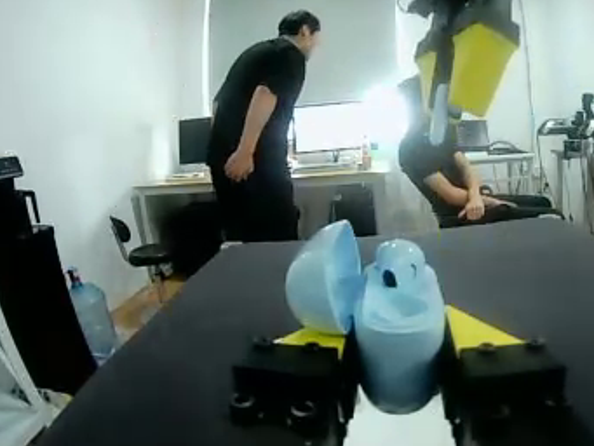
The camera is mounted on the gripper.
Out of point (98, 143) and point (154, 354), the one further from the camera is point (98, 143).
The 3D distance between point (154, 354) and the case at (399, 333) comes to 0.35 m.
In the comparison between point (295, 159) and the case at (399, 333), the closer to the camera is the case at (399, 333).
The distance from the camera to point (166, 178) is 2.59 m.
